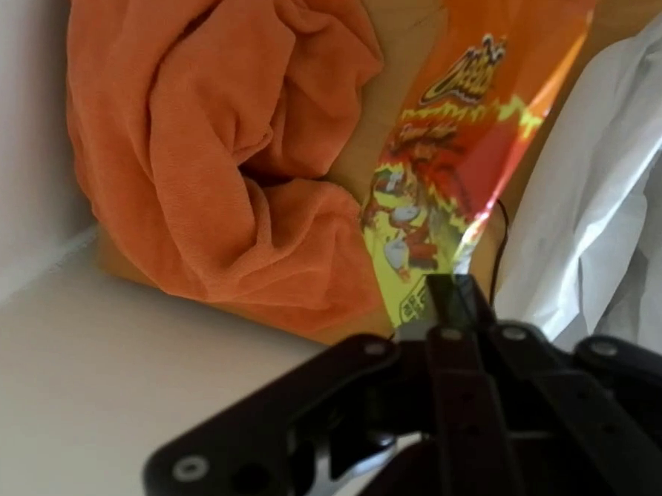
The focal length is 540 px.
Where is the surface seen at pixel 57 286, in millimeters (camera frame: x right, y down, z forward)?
(-322, 46, 654)

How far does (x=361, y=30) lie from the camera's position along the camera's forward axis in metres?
0.474

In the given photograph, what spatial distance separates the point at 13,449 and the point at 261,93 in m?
0.373

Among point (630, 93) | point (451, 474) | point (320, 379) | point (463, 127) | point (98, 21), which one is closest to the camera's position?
point (451, 474)

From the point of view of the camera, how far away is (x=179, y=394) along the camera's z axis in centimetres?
56.7

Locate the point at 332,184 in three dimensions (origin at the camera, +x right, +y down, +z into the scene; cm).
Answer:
(0.2, -6.1, 53.0)

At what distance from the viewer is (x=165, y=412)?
546mm

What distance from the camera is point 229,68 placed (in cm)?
42.3

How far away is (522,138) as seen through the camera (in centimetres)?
14.6

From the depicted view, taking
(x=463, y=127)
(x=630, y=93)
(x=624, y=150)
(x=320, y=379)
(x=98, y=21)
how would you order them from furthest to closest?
1. (x=98, y=21)
2. (x=630, y=93)
3. (x=624, y=150)
4. (x=463, y=127)
5. (x=320, y=379)

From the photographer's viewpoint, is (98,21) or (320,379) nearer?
(320,379)

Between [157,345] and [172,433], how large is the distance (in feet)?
0.381

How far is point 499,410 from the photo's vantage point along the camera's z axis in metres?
0.092

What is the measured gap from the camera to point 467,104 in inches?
6.38

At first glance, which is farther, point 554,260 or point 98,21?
point 98,21

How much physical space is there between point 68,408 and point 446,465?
53.5cm

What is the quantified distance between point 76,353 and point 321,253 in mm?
283

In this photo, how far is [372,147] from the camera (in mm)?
526

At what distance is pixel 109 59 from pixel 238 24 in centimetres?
10.9

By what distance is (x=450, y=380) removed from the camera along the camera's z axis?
101mm

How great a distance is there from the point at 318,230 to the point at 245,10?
200 mm

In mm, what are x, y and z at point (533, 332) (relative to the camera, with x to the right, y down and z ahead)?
(48, 20, 128)

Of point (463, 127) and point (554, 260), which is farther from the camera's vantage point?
point (554, 260)
